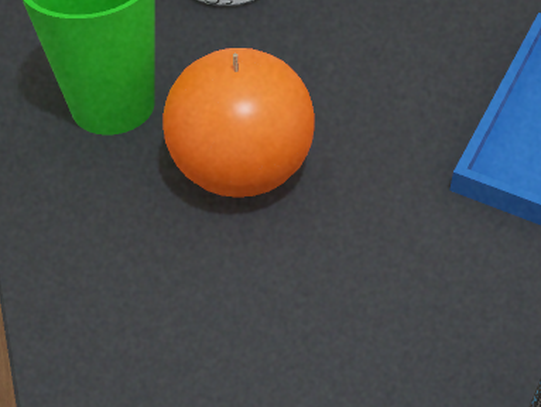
[INFO] point (x=516, y=118) depth: 50.8 cm
[INFO] depth to the cup at pixel (x=98, y=44): 44.7 cm
[INFO] point (x=430, y=344) camera distance: 41.7 cm
